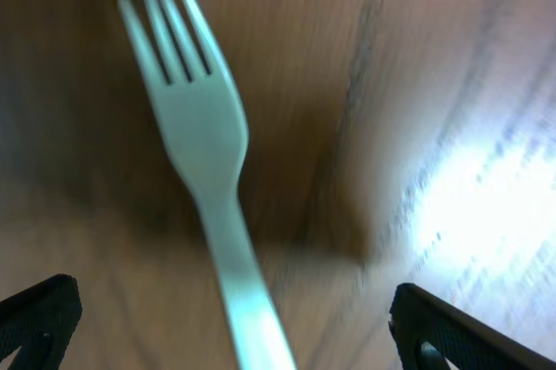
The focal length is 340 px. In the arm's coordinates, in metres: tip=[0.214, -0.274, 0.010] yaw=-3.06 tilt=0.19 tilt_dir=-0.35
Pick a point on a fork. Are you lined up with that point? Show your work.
Fork: pixel (193, 97)
Going straight down, the gripper lands at: (242, 267)
Gap right in the image ≈ -0.014 m
Gap up in the image ≈ 0.056 m
Image right, in the arm's axes = (cos(yaw), sin(yaw)) = (cos(-3.06), sin(-3.06)) = (-0.997, -0.082)
Image up, in the arm's axes = (-sin(yaw), cos(yaw)) = (0.082, -0.997)
Move = gap right × image right + gap up × image up = -0.014 × (-0.997, -0.082) + 0.056 × (0.082, -0.997) = (0.019, -0.055) m
New position = tip + move = (0.214, -0.274) + (0.019, -0.055) = (0.233, -0.329) m
Length of the move = √(0.019² + (-0.055)²) = 0.058 m
Lined up (within 0.02 m)? 0.058 ≥ 0.02, so no
